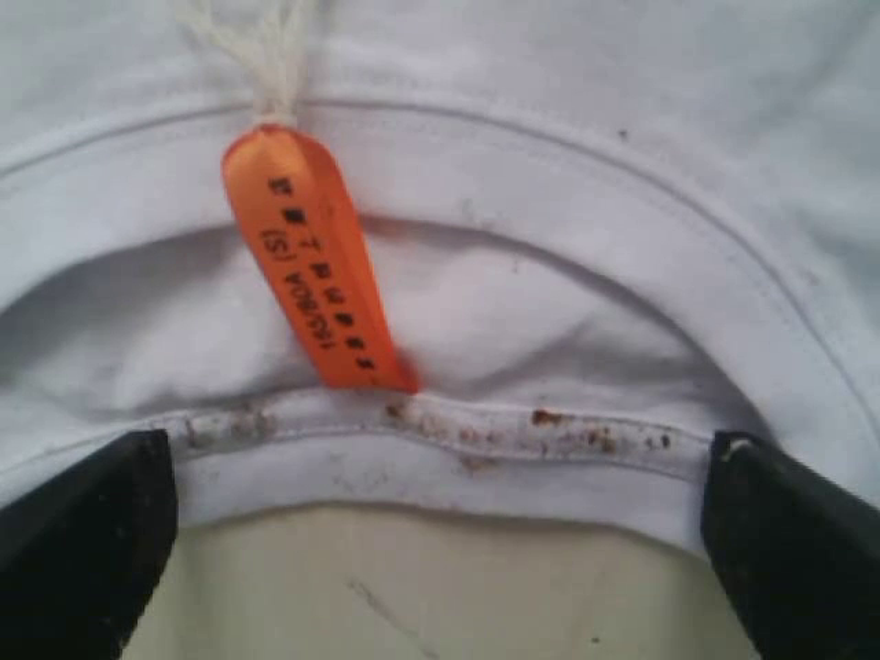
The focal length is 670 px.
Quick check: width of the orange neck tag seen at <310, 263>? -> I'd put it at 0.016 m.
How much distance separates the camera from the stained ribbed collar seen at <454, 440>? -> Approximately 0.129 m.
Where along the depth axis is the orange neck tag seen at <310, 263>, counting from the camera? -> About 0.107 m.
